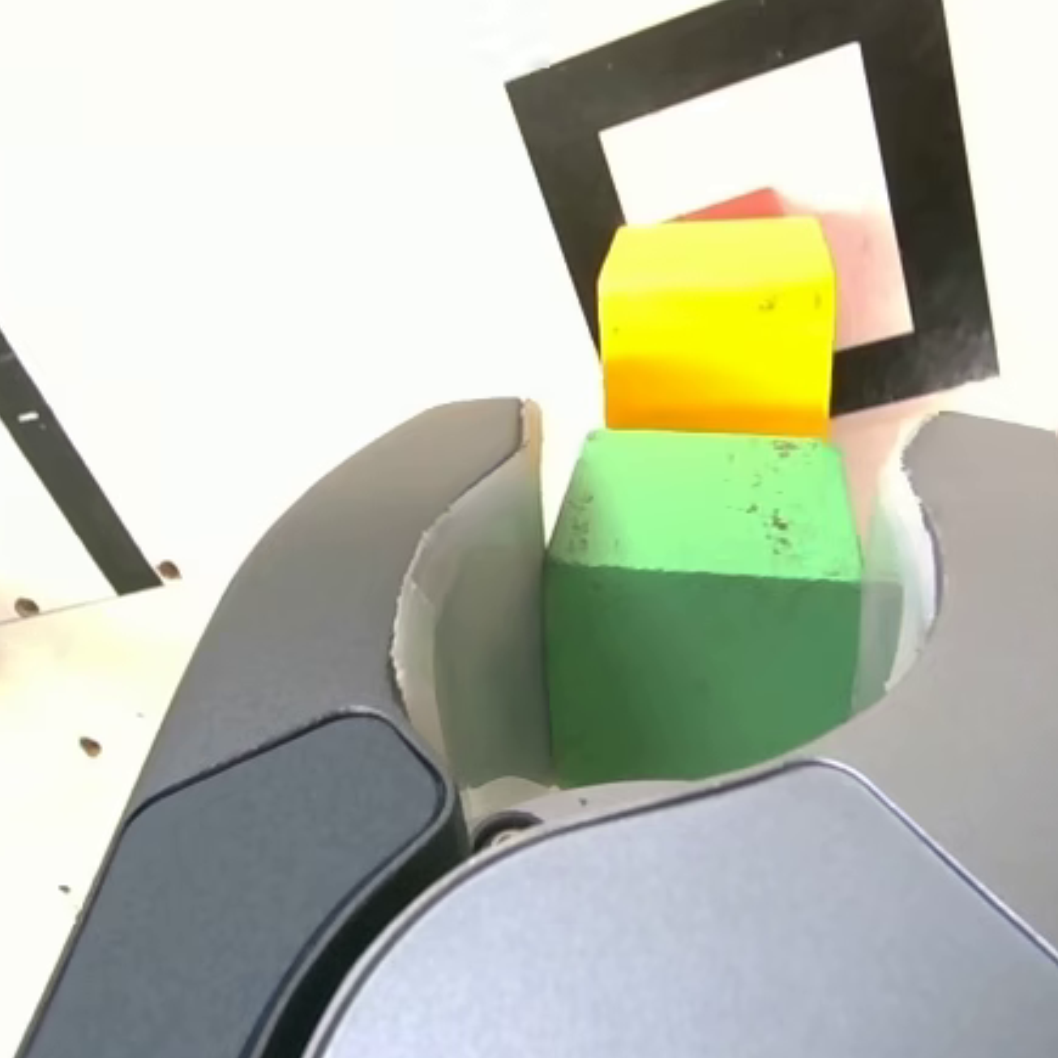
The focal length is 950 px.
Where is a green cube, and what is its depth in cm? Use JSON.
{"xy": [694, 592], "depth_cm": 11.0}
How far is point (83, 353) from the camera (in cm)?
28.2
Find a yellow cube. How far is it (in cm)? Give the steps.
Pixel: (721, 327)
Edge pixels: (599, 325), (835, 325)
Size in pixels = 835 − 599 = 236 px
Physical size ≈ 4.0 cm
Distance from the camera = focal length × physical size ÷ size in pixels = 950 × 4.0 ÷ 236 = 16.1 cm
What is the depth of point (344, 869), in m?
0.063
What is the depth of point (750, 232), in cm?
18.2
